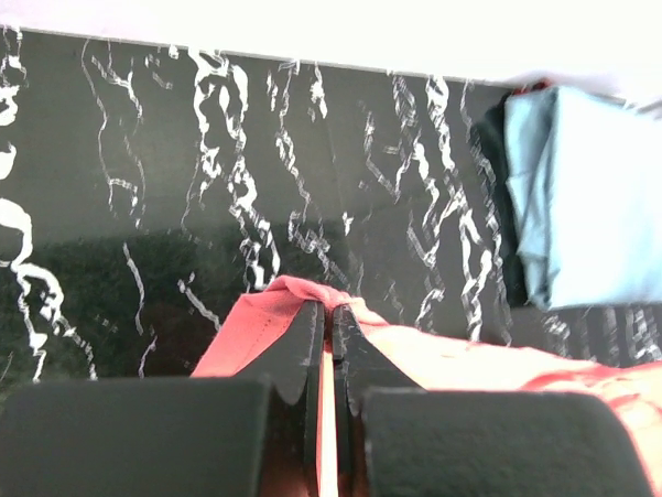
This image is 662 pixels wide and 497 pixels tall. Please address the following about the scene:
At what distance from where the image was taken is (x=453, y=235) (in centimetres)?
39.7

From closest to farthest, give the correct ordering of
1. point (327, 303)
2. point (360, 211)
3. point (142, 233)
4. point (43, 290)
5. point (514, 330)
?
point (327, 303), point (43, 290), point (142, 233), point (360, 211), point (514, 330)

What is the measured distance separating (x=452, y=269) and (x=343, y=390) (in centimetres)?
33.4

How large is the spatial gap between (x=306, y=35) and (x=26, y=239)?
0.223 meters

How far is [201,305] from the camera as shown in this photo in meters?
0.275

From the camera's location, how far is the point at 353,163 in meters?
0.350

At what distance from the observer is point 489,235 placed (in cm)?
42.2

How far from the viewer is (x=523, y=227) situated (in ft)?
1.420

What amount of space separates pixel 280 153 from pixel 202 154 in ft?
0.189

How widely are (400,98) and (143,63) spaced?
21.4 centimetres

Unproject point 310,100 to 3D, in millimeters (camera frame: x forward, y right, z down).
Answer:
(338, -16, -116)

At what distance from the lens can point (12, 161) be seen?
0.772 feet

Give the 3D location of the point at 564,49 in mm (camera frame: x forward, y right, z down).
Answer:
(403, 220, -188)

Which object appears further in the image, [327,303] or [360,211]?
[360,211]

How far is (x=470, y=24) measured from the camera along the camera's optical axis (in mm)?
333

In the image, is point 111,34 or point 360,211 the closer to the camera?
point 111,34

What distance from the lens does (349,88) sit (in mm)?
360

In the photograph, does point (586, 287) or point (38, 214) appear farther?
point (586, 287)

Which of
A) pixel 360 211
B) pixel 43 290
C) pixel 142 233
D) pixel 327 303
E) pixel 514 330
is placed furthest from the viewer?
pixel 514 330

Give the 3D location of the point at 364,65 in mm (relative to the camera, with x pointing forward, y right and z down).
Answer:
(370, 28, -157)

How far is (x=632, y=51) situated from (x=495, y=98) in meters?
0.143

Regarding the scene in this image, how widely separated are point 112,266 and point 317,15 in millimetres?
207

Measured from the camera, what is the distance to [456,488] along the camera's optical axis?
29 millimetres
